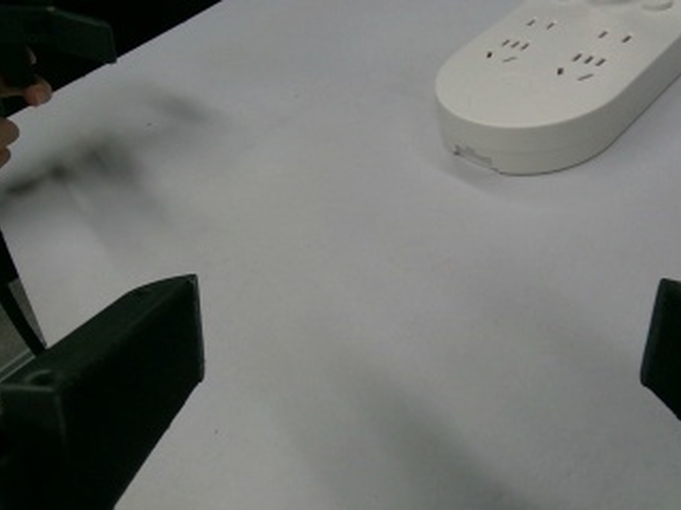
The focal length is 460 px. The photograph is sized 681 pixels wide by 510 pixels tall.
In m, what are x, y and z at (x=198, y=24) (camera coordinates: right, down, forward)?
(-0.154, -0.254, 0.518)

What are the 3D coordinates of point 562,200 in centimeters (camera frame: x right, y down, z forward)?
(10.5, -2.6, 21.0)

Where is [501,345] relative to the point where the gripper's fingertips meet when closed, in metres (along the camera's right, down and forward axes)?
(0.045, 0.029, 0.064)

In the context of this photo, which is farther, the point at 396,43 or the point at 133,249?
the point at 396,43

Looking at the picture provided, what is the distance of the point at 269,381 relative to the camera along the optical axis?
0.657ft

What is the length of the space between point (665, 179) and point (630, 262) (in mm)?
51

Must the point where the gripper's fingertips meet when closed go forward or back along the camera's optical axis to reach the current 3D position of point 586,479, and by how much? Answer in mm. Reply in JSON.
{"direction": "forward", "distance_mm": 27}

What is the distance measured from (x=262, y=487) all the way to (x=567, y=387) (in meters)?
0.116

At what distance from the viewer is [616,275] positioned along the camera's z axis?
178 millimetres

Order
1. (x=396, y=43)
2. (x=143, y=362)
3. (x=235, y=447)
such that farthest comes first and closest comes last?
(x=396, y=43) → (x=235, y=447) → (x=143, y=362)

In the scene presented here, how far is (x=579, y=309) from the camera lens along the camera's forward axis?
0.571ft

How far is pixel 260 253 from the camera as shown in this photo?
0.829 ft

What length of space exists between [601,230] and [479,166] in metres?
0.073

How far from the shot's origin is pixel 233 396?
0.202 metres

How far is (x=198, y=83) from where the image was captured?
0.418 metres

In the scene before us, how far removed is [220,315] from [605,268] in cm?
17.7

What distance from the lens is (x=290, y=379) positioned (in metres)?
0.197

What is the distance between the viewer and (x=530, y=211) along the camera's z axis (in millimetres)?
212

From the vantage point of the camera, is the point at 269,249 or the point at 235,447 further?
the point at 269,249

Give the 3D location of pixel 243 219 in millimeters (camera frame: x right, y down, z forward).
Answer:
(-56, -21, 276)

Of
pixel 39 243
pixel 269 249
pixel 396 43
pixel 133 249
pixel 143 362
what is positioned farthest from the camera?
pixel 396 43

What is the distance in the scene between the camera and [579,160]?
21.8 cm

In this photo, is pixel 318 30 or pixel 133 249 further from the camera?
pixel 318 30

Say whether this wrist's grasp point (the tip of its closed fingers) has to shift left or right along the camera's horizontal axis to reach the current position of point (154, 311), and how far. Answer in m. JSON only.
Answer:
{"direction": "left", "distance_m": 0.048}

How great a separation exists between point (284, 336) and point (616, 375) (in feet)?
0.443

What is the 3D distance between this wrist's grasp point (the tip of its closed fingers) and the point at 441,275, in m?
0.099
